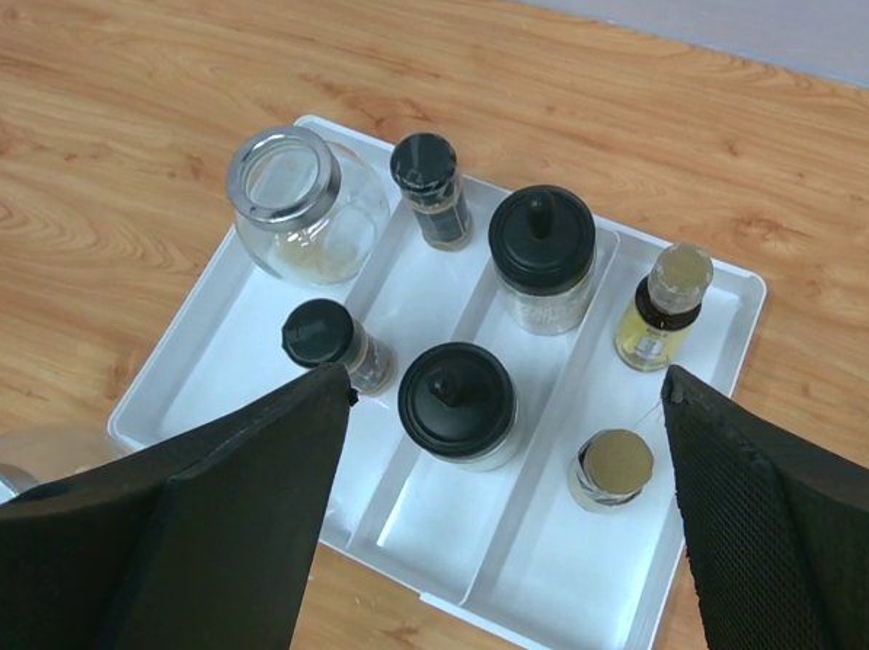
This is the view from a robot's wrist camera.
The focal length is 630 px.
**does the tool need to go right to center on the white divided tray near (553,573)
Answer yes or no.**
yes

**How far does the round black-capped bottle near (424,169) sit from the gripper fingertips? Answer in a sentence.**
The Euclidean distance from the gripper fingertips to the round black-capped bottle near (424,169) is 25.8 cm.

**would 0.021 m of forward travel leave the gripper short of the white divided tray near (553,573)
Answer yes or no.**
yes

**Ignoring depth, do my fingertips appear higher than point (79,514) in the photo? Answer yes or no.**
Yes.

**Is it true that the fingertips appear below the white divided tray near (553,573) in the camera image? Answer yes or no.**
No.

